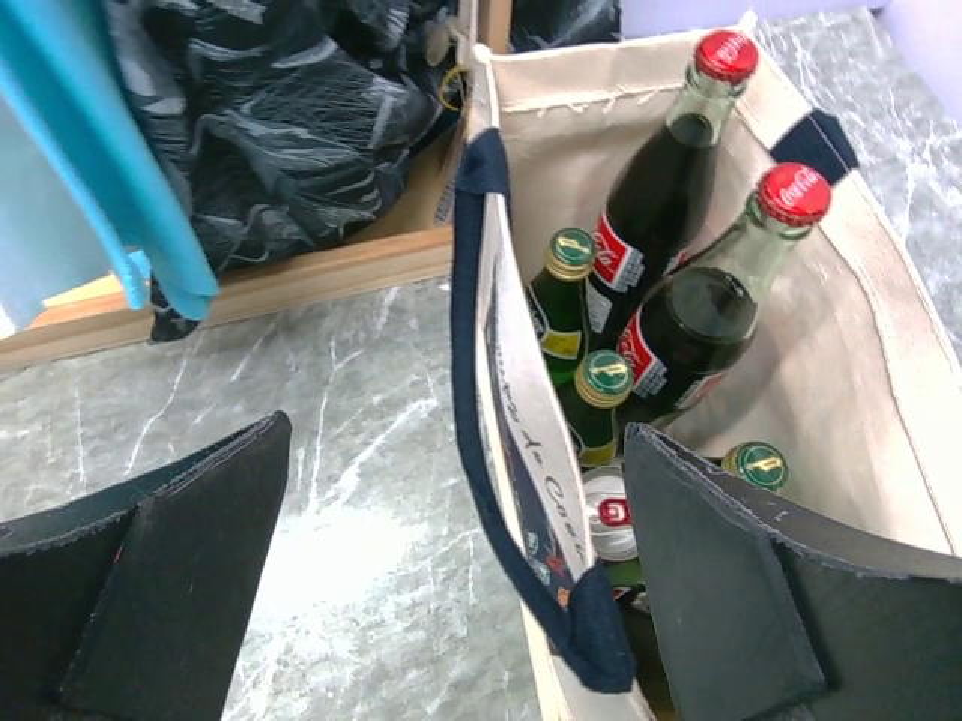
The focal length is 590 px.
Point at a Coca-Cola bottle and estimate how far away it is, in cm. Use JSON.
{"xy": [656, 206], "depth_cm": 32.4}
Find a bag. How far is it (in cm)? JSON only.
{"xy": [847, 379], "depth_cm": 28.3}
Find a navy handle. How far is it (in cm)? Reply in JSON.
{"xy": [586, 634], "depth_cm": 18.3}
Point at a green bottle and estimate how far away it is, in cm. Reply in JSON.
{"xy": [556, 292], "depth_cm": 35.1}
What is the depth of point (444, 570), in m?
0.431
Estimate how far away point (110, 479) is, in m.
0.447
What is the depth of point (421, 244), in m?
0.488
